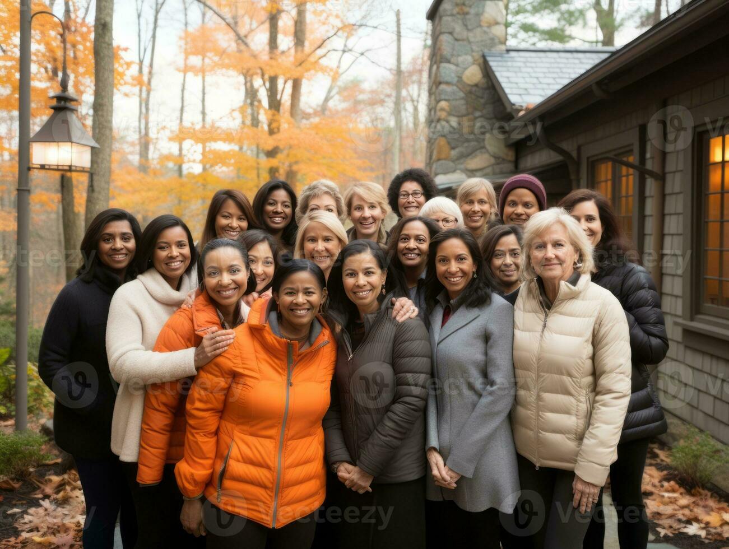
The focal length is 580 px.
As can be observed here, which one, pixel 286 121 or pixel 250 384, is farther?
pixel 286 121

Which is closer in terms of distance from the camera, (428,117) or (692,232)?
(692,232)

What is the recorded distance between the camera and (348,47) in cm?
1608

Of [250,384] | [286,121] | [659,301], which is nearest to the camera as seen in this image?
[250,384]

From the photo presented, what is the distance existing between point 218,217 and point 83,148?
112 inches

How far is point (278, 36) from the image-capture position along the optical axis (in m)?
14.7

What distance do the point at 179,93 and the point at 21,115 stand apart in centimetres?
1520

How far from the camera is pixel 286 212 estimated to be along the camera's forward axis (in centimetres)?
399

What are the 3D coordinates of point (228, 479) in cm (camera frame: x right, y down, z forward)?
(-55, 83, 236)

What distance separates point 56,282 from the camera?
18.7 meters

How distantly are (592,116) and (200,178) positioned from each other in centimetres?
773

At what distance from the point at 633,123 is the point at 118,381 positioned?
18.9 ft

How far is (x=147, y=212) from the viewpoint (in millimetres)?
16469

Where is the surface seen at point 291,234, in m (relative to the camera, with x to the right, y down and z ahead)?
(-0.51, -0.28, 4.07)

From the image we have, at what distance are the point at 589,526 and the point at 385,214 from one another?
7.20 feet

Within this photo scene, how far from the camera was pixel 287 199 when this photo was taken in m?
4.00

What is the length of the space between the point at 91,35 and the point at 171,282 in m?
9.05

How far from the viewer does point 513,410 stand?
262cm

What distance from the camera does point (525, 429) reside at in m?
2.54

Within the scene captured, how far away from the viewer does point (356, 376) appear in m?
2.57

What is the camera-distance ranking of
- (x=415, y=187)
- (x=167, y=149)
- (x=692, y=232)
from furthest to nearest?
1. (x=167, y=149)
2. (x=692, y=232)
3. (x=415, y=187)

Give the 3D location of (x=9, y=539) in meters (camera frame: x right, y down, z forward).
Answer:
(-2.41, 1.80, 3.95)
